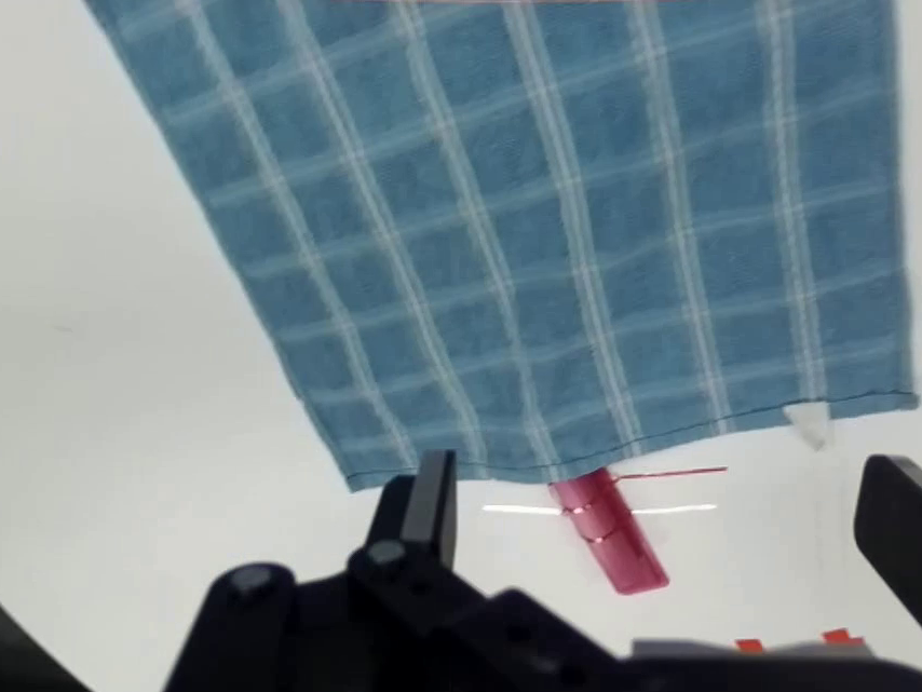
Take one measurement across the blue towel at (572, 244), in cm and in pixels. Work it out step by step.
Real span ≈ 40.5 cm
Endpoints: (221, 244), (900, 244)
Span in pixels = 900 − 221 = 679 px
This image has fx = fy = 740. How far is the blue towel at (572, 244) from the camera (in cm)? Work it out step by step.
Distance from the camera = focal length × real span ÷ span in pixels = 740 × 40.5 ÷ 679 = 44.1 cm
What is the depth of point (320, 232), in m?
0.456
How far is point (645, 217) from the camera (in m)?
0.416
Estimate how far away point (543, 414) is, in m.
0.493
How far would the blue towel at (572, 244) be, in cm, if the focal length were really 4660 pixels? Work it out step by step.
Distance from the camera = focal length × real span ÷ span in pixels = 4660 × 40.5 ÷ 679 = 278.0 cm
